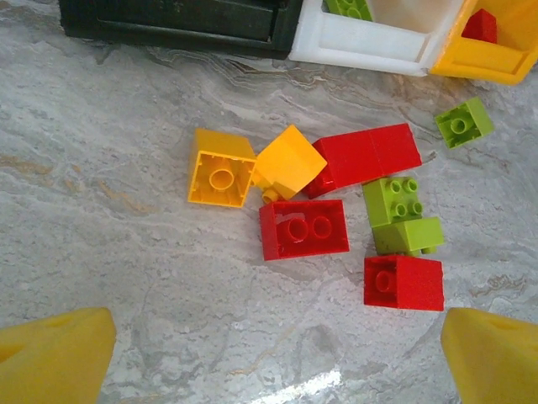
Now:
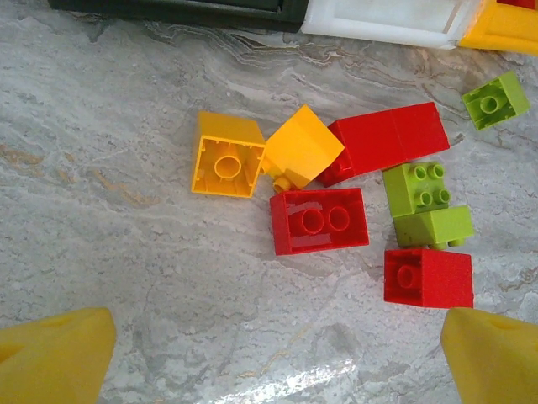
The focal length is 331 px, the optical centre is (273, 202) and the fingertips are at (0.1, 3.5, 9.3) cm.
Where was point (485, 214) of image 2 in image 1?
[456, 225]
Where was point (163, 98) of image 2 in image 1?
[162, 116]
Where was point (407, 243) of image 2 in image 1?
[384, 251]
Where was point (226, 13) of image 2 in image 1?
[222, 41]
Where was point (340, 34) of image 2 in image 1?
[323, 62]
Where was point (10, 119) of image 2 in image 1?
[22, 133]
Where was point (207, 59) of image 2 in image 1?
[203, 81]
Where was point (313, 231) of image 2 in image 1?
[298, 239]
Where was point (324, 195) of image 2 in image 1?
[308, 206]
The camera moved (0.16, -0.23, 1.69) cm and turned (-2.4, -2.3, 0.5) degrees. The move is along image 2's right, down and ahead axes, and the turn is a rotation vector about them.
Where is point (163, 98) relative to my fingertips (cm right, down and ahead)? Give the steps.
Match in image 1: (162, 116)
Lens distortion: small
With the camera's turn undone = (162, 116) rotated by (2.4, 2.3, -0.5) degrees = (175, 103)
Disparity in x = 175 − 163 = 12 px
Pixels from centre = 175 − 273 = -98 px
Depth = (focal length × move right − pixels from centre × move ahead) ÷ disparity = (331 × 0.16 − (-98) × 1.69) ÷ 12 = (52.96 − (-165.62)) ÷ 12 = 218.58 ÷ 12 = 18.2 cm
Right of the camera = (x − centre x) × depth ÷ focal length = (163 − 273) × 18.2 ÷ 331 = -6.0 cm
Down from the camera = (y − centre y) × depth ÷ focal length = (98 − 202) × 18.2 ÷ 331 = -5.7 cm
Offset = (right, down, depth) − fingertips = (-6.0, -5.7, 18.2) − (0.1, 3.5, 9.3) = (-6.1, -9.2, 8.9) cm
Is that point where the fingertips would close? no
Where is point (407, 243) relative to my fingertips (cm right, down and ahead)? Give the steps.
Match in image 1: (384, 251)
Lens distortion: small
With the camera's turn undone = (384, 251) rotated by (2.4, 2.3, -0.5) degrees = (399, 236)
Disparity in x = 399 − 407 = -8 px, too small to triangulate
Depth by eye ≈ 20.7 cm
Right of the camera = (x − centre x) × depth ÷ focal length = (407 − 273) × 20.7 ÷ 331 = 8.4 cm
Down from the camera = (y − centre y) × depth ÷ focal length = (243 − 202) × 20.7 ÷ 331 = 2.6 cm
Offset = (right, down, depth) − fingertips = (8.4, 2.6, 20.7) − (0.1, 3.5, 9.3) = (8.3, -0.9, 11.4) cm
Is that point where the fingertips would close? no
